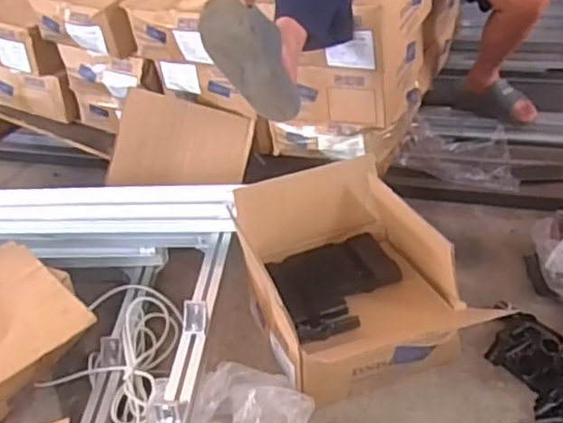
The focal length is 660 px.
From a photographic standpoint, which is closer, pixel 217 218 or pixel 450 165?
pixel 217 218

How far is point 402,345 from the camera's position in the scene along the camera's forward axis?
107.2 cm

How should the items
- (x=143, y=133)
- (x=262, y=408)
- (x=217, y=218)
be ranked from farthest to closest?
(x=143, y=133) → (x=217, y=218) → (x=262, y=408)

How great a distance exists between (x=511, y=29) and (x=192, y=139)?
79.6cm

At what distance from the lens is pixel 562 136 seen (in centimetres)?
174.1

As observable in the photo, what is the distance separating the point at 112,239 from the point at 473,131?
1.019 m

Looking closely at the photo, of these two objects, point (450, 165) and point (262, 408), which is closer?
point (262, 408)

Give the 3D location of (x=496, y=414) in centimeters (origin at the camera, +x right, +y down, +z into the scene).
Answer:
(34.2, 32.3, 105.5)

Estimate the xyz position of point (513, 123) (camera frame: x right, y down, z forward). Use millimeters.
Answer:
(622, -234, 1778)

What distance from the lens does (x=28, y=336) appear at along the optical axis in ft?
3.671

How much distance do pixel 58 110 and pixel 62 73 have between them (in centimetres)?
10.9

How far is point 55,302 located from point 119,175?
0.429m

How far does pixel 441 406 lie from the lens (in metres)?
1.086

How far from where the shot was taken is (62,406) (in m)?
1.146

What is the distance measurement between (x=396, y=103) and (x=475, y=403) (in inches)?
26.36

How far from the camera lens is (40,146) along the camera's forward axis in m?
1.901

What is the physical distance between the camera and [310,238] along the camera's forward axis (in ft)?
4.271

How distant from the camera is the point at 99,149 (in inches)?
71.42

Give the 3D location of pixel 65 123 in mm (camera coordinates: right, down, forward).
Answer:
(-596, -242, 1817)

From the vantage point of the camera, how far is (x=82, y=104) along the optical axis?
1.787 meters

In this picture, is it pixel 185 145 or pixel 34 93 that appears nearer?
pixel 185 145

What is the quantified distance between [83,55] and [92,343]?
771 mm

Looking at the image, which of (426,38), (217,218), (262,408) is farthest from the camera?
(426,38)
